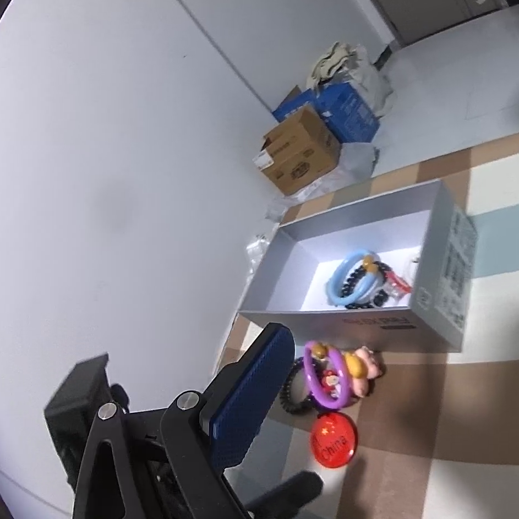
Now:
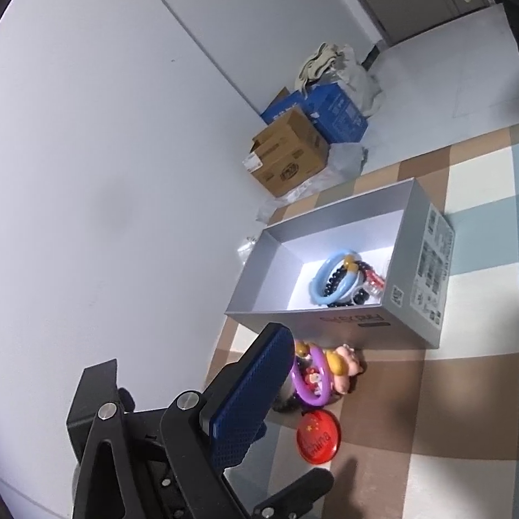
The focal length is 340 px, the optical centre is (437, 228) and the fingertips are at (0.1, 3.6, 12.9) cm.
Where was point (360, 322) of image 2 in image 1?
[384, 325]
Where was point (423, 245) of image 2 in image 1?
[449, 247]
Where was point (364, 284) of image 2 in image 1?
[384, 285]
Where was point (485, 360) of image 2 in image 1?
[510, 364]
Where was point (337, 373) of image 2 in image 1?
[356, 375]
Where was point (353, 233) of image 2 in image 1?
[370, 234]
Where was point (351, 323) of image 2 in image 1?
[373, 325]
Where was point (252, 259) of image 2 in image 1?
[266, 258]
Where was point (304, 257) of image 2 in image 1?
[319, 257]
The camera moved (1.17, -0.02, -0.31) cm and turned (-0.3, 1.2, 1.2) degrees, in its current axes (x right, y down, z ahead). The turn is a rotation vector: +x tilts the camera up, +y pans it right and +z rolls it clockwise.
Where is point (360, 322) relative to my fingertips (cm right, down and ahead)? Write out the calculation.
Same point in image 1: (384, 325)
Lens distortion: small
Without the rotation = (384, 325) rotated by (0.3, -1.2, -1.2) degrees = (379, 325)
Parallax in x = 379 − 360 = 19 px
Pixels from centre = 379 − 437 = -58 px
Depth = (focal length × move right − pixels from centre × move ahead) / parallax = (340 × 1.17 − (-58) × (-0.31)) / 19 = (397.8 − 17.98) / 19 = 379.82 / 19 = 20.0 cm
Right of the camera ≈ -4.7 cm
Down from the camera ≈ 5.8 cm
Offset = (right, down, depth) − fingertips = (-4.7, 5.8, 20.0) − (0.1, 3.6, 12.9) = (-4.8, 2.2, 7.1) cm
Between the fingers? no
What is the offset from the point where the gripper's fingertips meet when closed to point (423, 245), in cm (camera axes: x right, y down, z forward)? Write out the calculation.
Same point in image 1: (449, 247)
Lens distortion: small
Without the rotation = (449, 247) rotated by (0.3, -1.2, -1.2) degrees = (442, 245)
Parallax in x = 442 − 423 = 19 px
Pixels from centre = 442 − 437 = 5 px
Depth = (focal length × move right − pixels from centre × move ahead) / parallax = (340 × 1.17 − 5 × (-0.31)) / 19 = (397.8 − (-1.55)) / 19 = 399.35 / 19 = 21.0 cm
Right of the camera = (x − centre x) × depth / focal length = (423 − 437) × 21.0 / 340 = -0.9 cm
Down from the camera = (y − centre y) × depth / focal length = (245 − 228) × 21.0 / 340 = 1.1 cm
Offset = (right, down, depth) − fingertips = (-0.9, 1.1, 21.0) − (0.1, 3.6, 12.9) = (-1.0, -2.5, 8.1) cm
Between the fingers? no
